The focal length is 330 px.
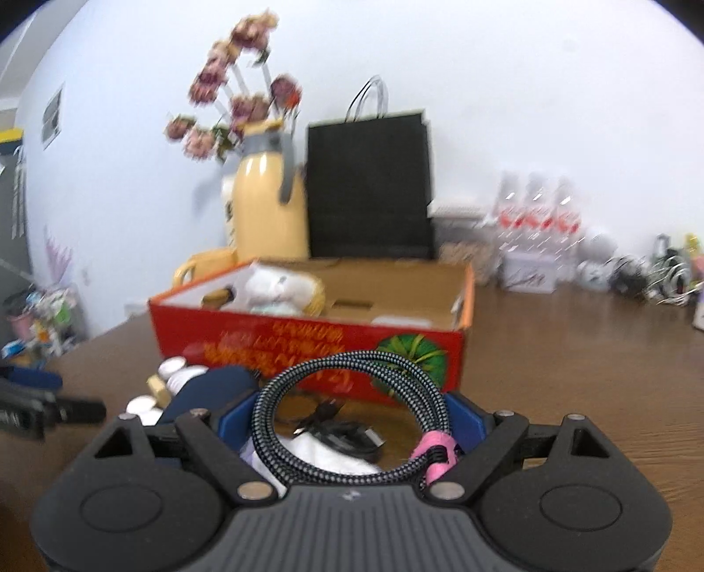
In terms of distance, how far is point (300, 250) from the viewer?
57.9 cm

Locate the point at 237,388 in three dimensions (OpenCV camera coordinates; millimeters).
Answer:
(-73, 45, 196)

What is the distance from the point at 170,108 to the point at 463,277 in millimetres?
1050

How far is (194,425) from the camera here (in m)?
0.08

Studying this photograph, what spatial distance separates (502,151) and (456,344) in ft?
1.88

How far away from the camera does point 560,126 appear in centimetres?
50.5

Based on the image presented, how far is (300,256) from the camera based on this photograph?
0.58 meters

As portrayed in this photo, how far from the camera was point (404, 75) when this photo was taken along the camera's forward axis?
576 mm

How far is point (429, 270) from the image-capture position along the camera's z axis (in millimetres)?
421

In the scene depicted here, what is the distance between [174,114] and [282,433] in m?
1.07

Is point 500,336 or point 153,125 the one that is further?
point 153,125

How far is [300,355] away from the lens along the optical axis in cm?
25.8

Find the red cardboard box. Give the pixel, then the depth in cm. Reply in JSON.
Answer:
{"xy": [307, 348], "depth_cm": 25.3}

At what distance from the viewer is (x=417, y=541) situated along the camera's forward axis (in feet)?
0.14

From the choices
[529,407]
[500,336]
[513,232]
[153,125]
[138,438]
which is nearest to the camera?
[138,438]

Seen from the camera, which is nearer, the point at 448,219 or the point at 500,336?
the point at 500,336

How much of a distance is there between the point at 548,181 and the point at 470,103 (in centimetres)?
23.5

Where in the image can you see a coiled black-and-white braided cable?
[352,362]

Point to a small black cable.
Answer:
[338, 429]

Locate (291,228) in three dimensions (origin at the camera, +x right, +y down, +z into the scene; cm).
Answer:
(-10.7, -15.5, 55.0)
